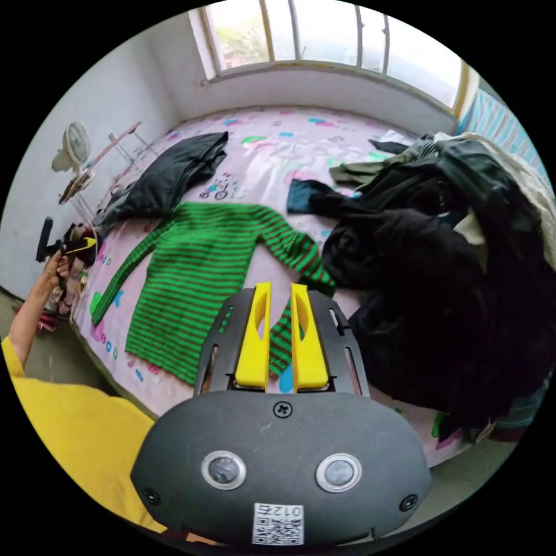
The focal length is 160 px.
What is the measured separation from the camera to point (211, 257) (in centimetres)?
43.0

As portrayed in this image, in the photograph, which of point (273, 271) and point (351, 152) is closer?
point (273, 271)

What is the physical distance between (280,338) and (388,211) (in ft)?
1.156

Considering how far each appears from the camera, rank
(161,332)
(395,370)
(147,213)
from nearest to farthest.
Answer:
(395,370)
(161,332)
(147,213)

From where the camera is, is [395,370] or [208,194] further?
[208,194]

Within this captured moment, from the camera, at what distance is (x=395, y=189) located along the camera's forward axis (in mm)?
306

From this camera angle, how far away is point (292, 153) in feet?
2.011

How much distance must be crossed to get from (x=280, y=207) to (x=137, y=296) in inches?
22.14

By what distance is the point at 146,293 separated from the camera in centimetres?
41.7

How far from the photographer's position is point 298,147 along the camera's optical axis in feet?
2.079

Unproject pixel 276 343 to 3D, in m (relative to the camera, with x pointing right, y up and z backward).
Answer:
(-0.002, -0.128, -0.330)

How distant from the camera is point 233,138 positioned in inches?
28.77

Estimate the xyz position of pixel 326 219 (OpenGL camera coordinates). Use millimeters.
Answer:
(149, 192, -458)

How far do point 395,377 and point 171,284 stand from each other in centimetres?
61.1

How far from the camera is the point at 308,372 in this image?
0.202 ft

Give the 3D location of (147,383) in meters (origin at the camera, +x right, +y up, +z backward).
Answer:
(-0.391, -0.301, -0.336)

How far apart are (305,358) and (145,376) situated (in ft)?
1.822

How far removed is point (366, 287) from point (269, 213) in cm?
32.5

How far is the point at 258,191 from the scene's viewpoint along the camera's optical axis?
20.66 inches

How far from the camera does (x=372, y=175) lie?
1.695ft

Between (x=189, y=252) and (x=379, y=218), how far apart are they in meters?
0.503

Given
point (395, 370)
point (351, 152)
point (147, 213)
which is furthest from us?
point (351, 152)

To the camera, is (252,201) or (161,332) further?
(252,201)
